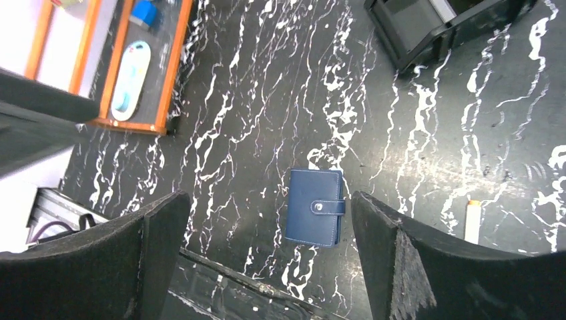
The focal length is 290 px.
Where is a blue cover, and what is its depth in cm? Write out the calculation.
Position in the image: (317, 207)
Endpoints: (312, 244), (319, 170)
Apparent size = sqrt((319 - 312)^2 + (244 - 170)^2) = 74 px
True size ≈ 10.2 cm
Depth = focal length * true size / apparent size = 290 * 10.2 / 74 = 40.0 cm
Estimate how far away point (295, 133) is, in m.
0.451
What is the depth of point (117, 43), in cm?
61.9
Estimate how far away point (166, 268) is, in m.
0.118
